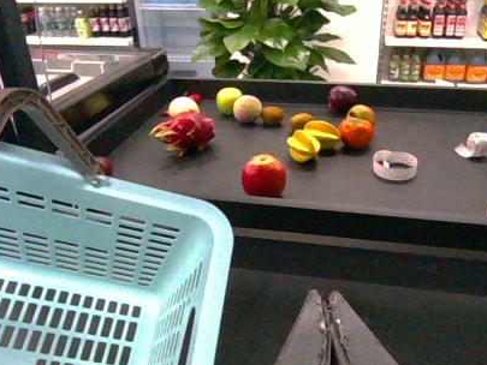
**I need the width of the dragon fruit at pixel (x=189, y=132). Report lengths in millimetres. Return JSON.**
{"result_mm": 94}

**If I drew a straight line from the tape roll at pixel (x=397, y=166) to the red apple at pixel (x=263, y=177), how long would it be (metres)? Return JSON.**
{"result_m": 0.342}

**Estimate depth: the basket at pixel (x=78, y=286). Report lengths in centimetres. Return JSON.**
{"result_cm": 54.4}

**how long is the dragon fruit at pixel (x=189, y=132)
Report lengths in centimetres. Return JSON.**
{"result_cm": 13.6}

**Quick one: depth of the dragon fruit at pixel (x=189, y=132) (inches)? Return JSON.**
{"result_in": 46.0}

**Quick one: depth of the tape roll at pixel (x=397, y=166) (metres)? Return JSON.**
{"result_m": 1.125}

